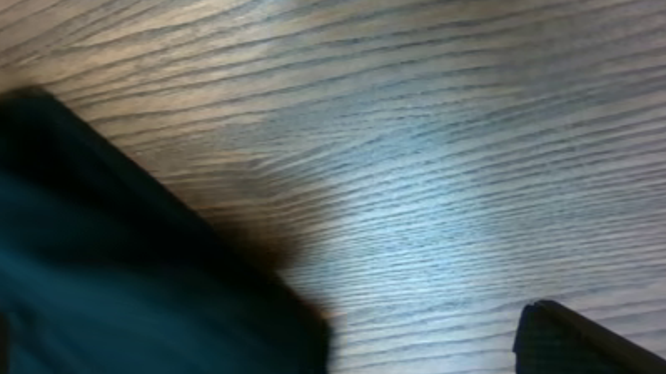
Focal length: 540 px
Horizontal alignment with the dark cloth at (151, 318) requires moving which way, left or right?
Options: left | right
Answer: left
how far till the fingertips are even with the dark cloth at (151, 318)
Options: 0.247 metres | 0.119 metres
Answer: 0.119 metres
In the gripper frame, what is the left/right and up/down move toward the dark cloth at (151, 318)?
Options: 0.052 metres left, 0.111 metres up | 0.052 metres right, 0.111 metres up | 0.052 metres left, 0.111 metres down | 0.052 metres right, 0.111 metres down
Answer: 0.052 metres left, 0.111 metres down
